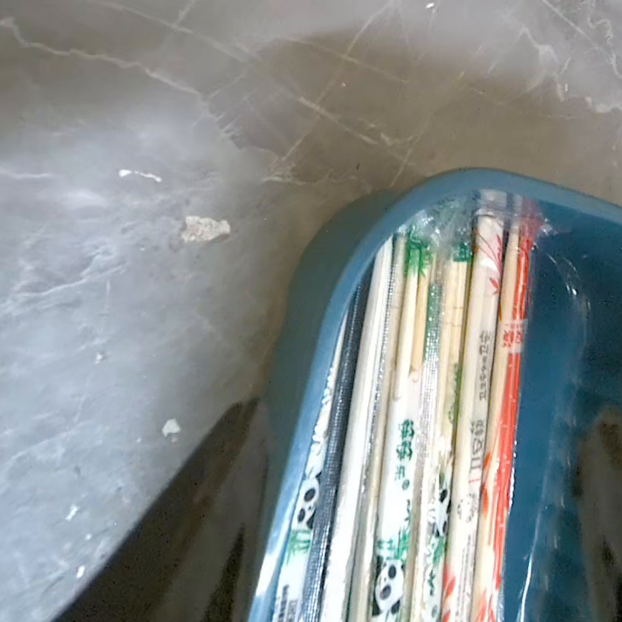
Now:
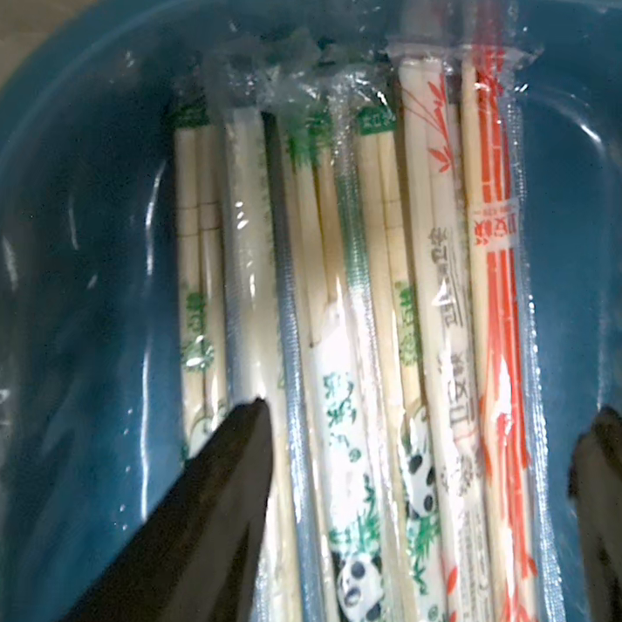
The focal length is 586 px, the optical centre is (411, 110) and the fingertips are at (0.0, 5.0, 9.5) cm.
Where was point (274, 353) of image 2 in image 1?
[371, 402]
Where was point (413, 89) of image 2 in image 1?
[486, 237]
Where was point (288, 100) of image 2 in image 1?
[413, 230]
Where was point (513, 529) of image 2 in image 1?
[494, 553]
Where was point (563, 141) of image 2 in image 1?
[555, 288]
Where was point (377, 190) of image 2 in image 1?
[452, 299]
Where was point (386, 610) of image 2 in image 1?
[402, 606]
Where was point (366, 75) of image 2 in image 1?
[461, 222]
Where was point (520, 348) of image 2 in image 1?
[513, 423]
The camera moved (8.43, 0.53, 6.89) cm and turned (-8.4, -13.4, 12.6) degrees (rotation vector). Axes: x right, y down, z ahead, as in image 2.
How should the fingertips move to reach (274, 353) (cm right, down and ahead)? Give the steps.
Match in image 1: (371, 402)
Lens distortion: small
Without the rotation = (371, 402) rotated by (8.4, 13.4, -12.6) degrees = (560, 294)
Disparity in x = 560 - 274 = 286 px
Pixels from centre = 560 - 411 = 149 px
Depth = (focal length * move right - pixels from centre * move ahead) / disparity = (586 * 8.43 - 149 * 6.89) / 286 = (4939.98 - 1026.61) / 286 = 3913.37 / 286 = 13.7 cm
Right of the camera ~ -3.2 cm
Down from the camera ~ 5.3 cm
From the fingertips = (right, down, depth) - fingertips = (-3.2, 5.3, 13.7) - (0.0, 5.0, 9.5) = (-3.2, 0.3, 4.2) cm
Between the fingers? no
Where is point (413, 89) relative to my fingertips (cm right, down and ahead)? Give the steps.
Match in image 1: (486, 237)
Lens distortion: small
Without the rotation = (486, 237) rotated by (8.4, 13.4, -12.6) degrees = (647, 119)
Disparity in x = 647 - 413 = 234 px
Pixels from centre = 647 - 411 = 236 px
Depth = (focal length * move right - pixels from centre * move ahead) / disparity = (586 * 8.43 - 236 * 6.89) / 234 = (4939.98 - 1626.04) / 234 = 3313.94 / 234 = 14.2 cm
Right of the camera = (x - centre x) * depth / focal length = (413 - 411) * 14.2 / 586 = 0.0 cm
Down from the camera = (y - centre y) * depth / focal length = (89 - 110) * 14.2 / 586 = -0.5 cm
From the fingertips = (right, down, depth) - fingertips = (0.0, -0.5, 14.2) - (0.0, 5.0, 9.5) = (0.0, -5.5, 4.7) cm
Between the fingers? no
